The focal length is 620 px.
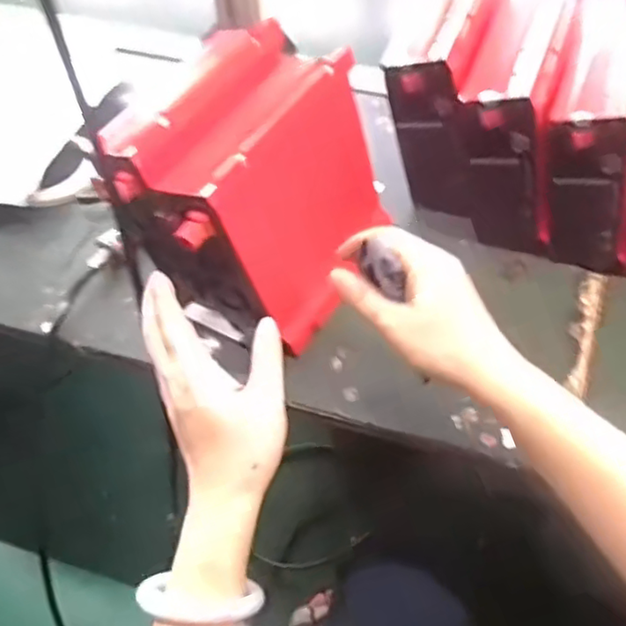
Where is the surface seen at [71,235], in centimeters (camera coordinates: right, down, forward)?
(-22.7, -6.8, 62.6)

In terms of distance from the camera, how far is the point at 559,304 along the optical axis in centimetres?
52.6

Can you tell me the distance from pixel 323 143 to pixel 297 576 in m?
0.88

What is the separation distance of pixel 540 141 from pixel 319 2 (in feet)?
2.21

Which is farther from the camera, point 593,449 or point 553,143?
point 553,143

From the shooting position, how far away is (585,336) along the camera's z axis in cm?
50.3

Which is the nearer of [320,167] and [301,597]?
[320,167]

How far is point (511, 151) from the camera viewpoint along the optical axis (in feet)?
1.60

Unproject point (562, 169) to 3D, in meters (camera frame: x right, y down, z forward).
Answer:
(0.192, -0.107, 0.482)

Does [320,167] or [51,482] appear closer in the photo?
[320,167]

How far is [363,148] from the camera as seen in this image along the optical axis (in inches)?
21.07

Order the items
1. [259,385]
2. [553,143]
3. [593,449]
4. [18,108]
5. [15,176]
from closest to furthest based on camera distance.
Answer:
[593,449], [259,385], [553,143], [15,176], [18,108]

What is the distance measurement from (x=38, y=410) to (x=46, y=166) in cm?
98.4

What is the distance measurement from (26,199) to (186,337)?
317mm

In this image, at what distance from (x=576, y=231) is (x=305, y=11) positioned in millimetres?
690

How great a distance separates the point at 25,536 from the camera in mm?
1431

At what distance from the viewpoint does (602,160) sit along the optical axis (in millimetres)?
459

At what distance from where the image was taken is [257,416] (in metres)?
0.37

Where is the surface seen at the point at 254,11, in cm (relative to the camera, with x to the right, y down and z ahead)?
(-5.5, -30.0, 69.3)

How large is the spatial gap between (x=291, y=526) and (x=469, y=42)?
2.929 ft

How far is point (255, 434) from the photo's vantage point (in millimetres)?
367

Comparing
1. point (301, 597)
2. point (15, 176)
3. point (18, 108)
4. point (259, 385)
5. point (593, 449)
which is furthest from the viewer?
point (301, 597)

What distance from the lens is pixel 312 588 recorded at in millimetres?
1113
